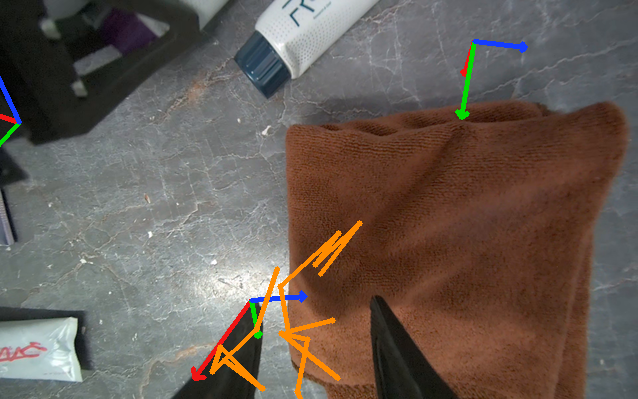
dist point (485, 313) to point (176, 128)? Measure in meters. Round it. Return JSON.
{"estimate_m": 0.22}

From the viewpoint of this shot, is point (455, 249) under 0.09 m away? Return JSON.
{"estimate": false}

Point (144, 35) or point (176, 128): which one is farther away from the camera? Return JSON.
{"estimate": "point (176, 128)"}

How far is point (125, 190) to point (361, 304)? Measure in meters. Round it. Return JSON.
{"estimate_m": 0.18}

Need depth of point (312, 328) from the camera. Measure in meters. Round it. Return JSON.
{"estimate_m": 0.13}

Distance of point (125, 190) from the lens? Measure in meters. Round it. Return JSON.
{"estimate_m": 0.17}

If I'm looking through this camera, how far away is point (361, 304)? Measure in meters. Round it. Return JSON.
{"estimate_m": 0.12}

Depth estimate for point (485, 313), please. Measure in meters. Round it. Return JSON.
{"estimate_m": 0.12}

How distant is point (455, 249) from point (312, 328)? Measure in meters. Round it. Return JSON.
{"estimate_m": 0.09}

